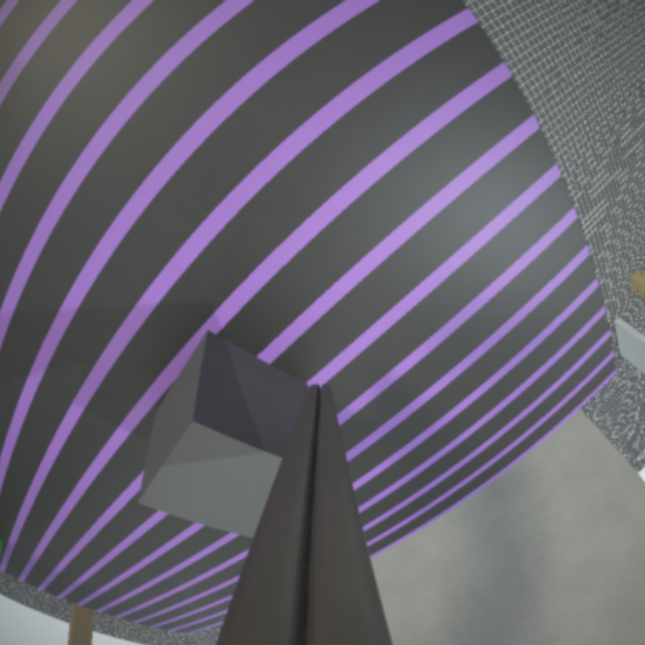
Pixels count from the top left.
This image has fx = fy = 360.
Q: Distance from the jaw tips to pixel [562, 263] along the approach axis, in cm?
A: 8 centimeters along the approach axis.
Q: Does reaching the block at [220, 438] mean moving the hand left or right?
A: It's left for the block at [220, 438].
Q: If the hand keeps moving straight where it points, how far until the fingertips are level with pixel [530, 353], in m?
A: 0.07 meters ahead.
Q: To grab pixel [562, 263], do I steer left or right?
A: It's right for pixel [562, 263].
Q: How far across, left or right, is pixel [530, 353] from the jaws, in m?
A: Should be 0.11 meters to the right.
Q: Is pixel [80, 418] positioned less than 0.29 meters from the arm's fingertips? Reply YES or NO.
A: YES
